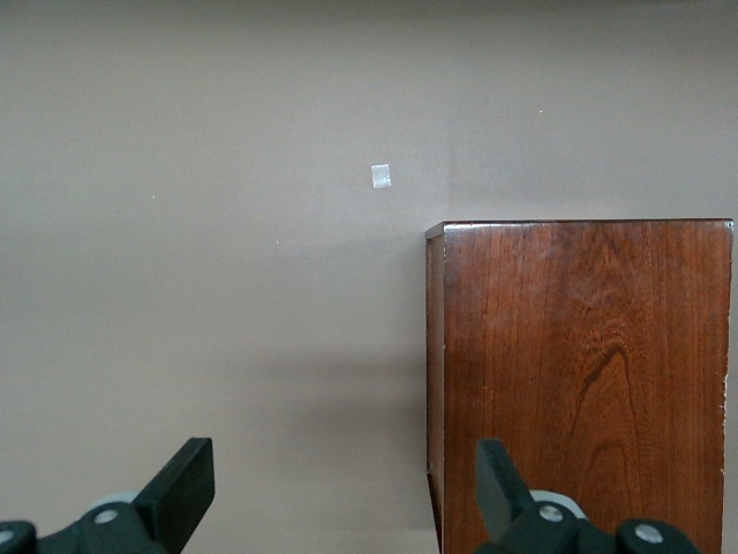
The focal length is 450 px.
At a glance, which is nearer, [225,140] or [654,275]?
[654,275]

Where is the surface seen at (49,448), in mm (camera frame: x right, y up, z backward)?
(-469, -241, -642)

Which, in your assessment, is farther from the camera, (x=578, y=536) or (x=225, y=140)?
(x=225, y=140)

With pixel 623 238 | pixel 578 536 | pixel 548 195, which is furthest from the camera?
pixel 548 195

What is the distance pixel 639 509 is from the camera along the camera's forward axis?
40.9 cm

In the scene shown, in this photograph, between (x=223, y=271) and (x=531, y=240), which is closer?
(x=531, y=240)

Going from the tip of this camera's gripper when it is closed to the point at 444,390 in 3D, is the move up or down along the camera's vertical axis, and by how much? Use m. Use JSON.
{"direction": "down", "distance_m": 0.036}

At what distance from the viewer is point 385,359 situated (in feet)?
2.034

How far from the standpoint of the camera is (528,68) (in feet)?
1.935

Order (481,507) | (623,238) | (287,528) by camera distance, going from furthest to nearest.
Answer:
1. (287,528)
2. (623,238)
3. (481,507)

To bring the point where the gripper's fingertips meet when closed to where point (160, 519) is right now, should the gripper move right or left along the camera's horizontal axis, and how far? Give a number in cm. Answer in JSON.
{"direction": "left", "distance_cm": 4.5}

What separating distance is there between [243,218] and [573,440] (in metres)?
0.476

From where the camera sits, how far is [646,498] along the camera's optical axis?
0.408m

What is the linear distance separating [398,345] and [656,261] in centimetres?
33.0

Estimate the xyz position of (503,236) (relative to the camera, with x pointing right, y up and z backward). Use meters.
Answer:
(0.116, 0.041, -0.395)

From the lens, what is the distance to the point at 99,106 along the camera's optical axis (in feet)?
1.995

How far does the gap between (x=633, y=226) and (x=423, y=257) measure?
0.889 feet

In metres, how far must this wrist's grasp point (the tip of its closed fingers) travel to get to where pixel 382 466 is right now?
0.507

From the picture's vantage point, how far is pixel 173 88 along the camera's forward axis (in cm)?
60.4

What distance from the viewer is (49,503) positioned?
64.8cm

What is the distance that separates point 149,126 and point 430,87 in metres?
0.387

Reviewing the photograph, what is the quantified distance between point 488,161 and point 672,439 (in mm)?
382

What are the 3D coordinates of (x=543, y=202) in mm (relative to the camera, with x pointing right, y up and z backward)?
(231, 107, -601)

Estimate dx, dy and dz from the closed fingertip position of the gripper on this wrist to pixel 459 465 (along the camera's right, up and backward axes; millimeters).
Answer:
(90, -107, -245)

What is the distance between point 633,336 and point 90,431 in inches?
27.75

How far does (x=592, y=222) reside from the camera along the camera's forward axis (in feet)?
1.290

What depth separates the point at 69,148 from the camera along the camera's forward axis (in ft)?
2.012
